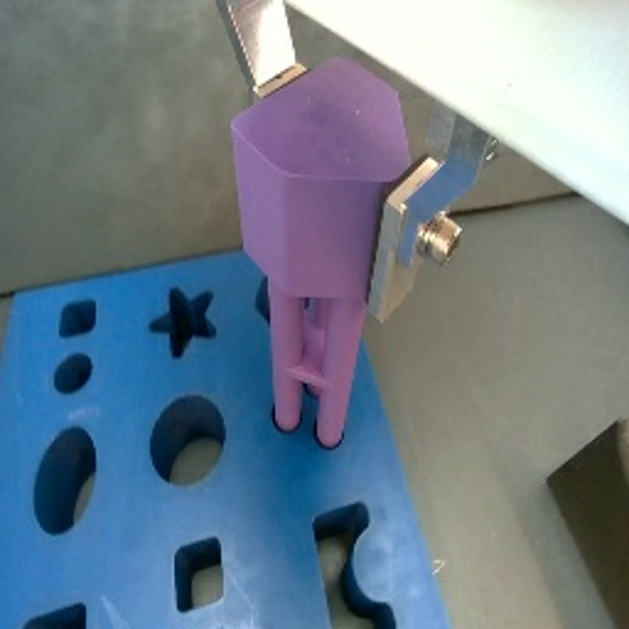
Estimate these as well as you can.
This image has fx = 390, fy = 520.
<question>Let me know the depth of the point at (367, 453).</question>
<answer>It's roughly 9.0 in from the lens.</answer>
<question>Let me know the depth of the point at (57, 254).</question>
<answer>It's roughly 12.7 in from the lens.</answer>
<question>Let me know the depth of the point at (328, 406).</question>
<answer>It's roughly 7.9 in from the lens.</answer>
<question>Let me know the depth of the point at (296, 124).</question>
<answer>It's roughly 5.4 in from the lens.</answer>
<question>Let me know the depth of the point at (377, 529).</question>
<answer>It's roughly 8.2 in from the lens.</answer>
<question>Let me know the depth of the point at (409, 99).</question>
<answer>It's roughly 14.5 in from the lens.</answer>
